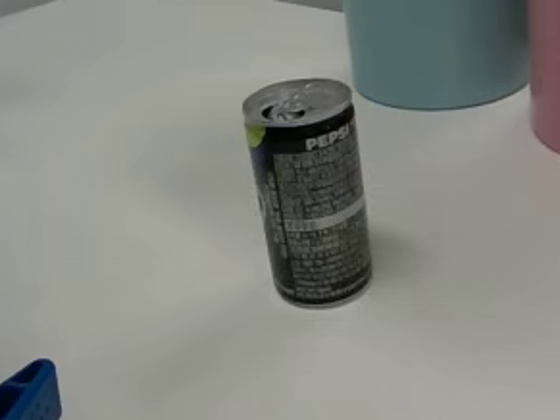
width of the can in cm? Roughly is fine. Format: JSON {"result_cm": 5}
Looking at this picture, how long is the can in cm? Roughly is fine. Format: JSON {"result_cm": 11}
